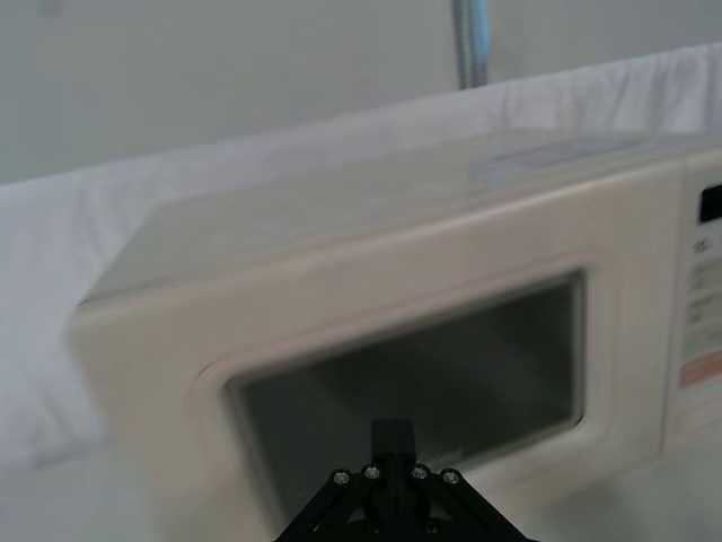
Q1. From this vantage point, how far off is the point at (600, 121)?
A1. 64.6 cm.

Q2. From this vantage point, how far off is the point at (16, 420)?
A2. 53.8 cm.

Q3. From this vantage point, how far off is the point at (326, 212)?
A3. 29.7 cm.

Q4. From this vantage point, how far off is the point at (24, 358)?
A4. 52.2 cm.

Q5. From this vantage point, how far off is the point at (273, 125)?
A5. 75.8 cm.

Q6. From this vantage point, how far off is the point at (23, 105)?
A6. 67.0 cm.

